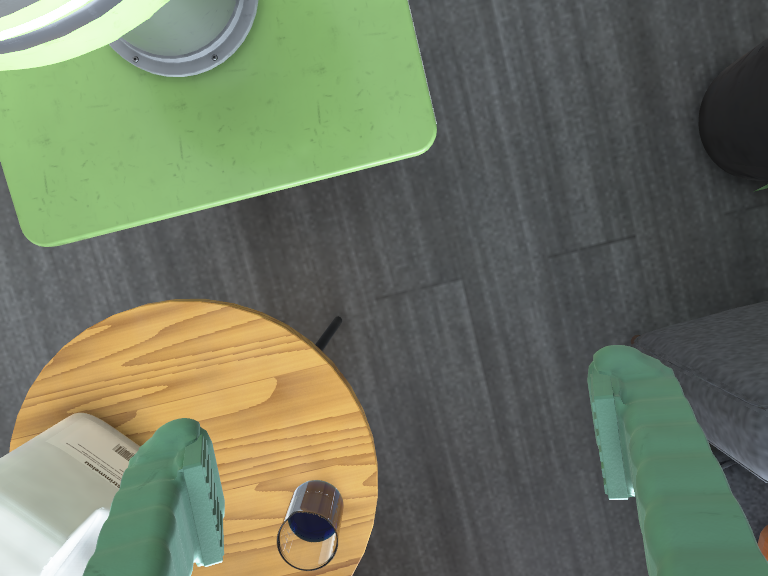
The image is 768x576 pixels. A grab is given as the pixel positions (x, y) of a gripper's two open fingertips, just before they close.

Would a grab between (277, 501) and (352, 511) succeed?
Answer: Yes

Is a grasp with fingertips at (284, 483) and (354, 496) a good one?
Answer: No

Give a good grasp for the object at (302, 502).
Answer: [[281, 500], [350, 514]]

